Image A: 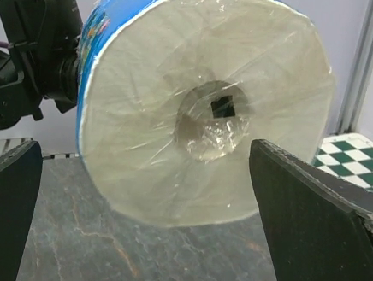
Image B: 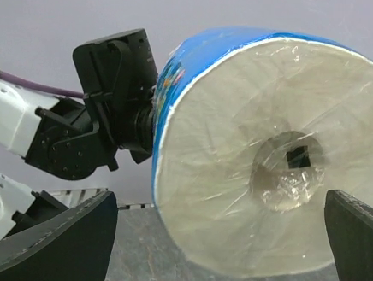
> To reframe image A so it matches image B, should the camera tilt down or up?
up
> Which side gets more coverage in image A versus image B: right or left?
right
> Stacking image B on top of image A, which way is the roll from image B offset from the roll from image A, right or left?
right
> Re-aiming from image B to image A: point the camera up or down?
down
